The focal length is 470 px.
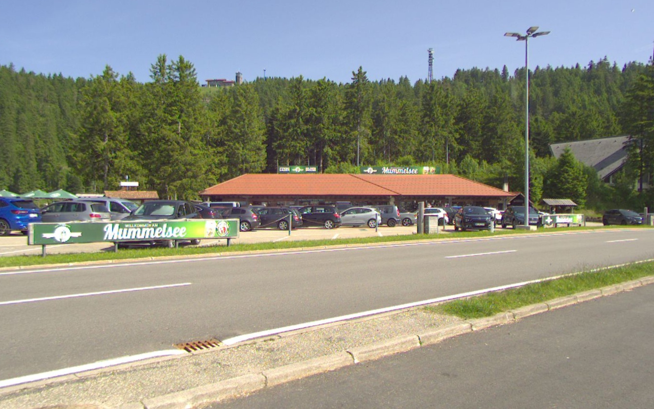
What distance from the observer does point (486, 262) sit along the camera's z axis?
11800 millimetres

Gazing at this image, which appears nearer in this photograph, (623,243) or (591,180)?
(623,243)

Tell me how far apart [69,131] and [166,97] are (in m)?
13.2

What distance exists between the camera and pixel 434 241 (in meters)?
17.8

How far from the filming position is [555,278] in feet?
28.6

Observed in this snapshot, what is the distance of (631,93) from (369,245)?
84.1 metres

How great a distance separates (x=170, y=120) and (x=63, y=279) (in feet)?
185

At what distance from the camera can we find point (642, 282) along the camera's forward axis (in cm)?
962

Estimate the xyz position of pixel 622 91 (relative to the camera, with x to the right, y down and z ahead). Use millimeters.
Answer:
(48527, -17921, 83261)

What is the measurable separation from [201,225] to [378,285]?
289 inches

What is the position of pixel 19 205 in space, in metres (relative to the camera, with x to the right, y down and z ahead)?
(-13.10, 0.05, 18.82)

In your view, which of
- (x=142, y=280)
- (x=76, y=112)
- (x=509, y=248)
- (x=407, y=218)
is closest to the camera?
(x=142, y=280)

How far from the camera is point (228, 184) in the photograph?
200 feet

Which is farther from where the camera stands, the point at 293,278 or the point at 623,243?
the point at 623,243

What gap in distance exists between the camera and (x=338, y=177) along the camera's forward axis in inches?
2509

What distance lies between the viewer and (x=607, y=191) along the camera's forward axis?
72.2 m

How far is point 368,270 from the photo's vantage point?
990 centimetres

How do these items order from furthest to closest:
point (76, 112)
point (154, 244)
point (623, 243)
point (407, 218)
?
point (76, 112), point (407, 218), point (623, 243), point (154, 244)

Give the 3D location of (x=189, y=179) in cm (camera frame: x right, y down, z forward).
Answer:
(-1746, -304, 5802)

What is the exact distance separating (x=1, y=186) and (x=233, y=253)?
4413 centimetres

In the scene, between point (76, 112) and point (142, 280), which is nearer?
point (142, 280)

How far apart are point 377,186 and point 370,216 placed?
28341 millimetres

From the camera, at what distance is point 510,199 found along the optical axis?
6626cm
